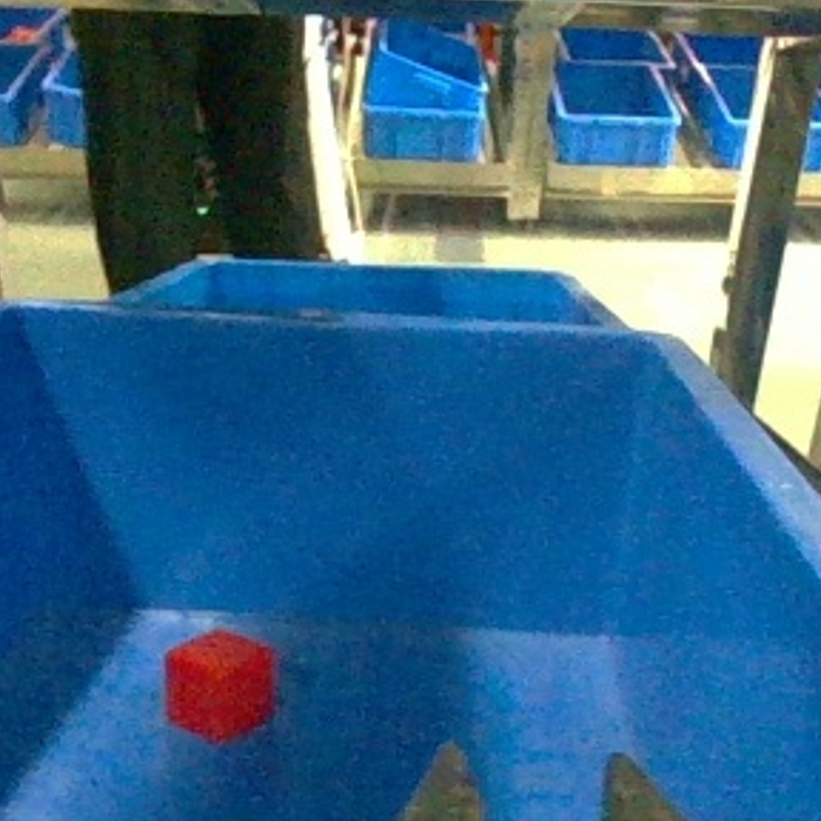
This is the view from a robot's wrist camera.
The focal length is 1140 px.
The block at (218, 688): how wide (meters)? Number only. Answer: 0.049
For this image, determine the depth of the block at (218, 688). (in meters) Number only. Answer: 0.505
